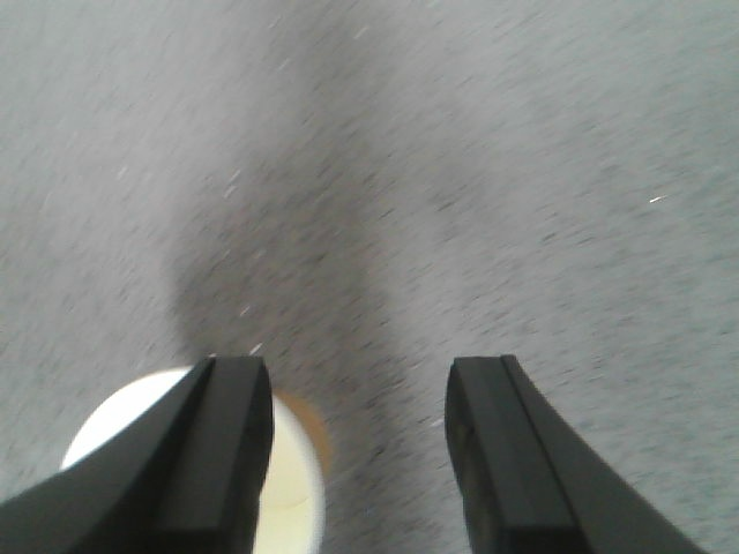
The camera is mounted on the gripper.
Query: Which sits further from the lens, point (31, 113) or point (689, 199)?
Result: point (31, 113)
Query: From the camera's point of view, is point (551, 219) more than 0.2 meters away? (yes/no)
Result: yes
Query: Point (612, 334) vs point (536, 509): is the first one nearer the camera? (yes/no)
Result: no
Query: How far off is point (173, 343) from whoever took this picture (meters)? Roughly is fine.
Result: 0.33
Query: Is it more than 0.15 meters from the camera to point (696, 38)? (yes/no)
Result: yes
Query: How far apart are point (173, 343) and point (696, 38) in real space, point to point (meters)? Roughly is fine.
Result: 0.36
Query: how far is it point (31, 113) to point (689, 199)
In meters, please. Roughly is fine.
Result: 0.41
